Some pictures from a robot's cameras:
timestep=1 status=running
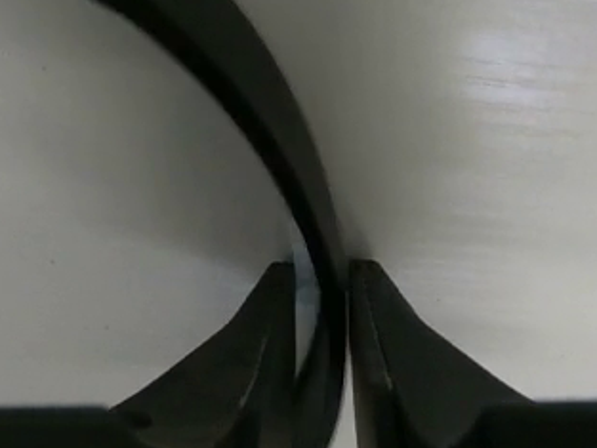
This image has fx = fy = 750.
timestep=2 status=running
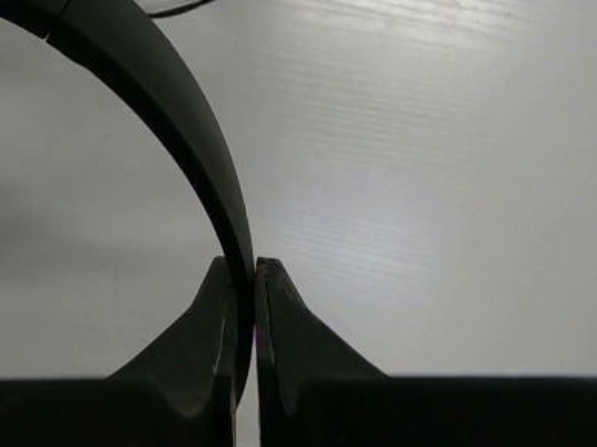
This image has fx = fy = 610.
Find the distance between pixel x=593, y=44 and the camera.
31.7 centimetres.

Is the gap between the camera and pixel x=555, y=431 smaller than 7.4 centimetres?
Yes.

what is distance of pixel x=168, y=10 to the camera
29.3 centimetres.

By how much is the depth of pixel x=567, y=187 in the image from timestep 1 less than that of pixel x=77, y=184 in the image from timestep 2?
19.2 centimetres.

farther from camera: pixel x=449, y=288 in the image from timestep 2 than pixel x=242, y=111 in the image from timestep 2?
Yes.

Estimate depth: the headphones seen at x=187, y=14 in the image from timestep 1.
10.4 centimetres.

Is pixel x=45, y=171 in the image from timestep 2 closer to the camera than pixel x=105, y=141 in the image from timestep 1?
No.

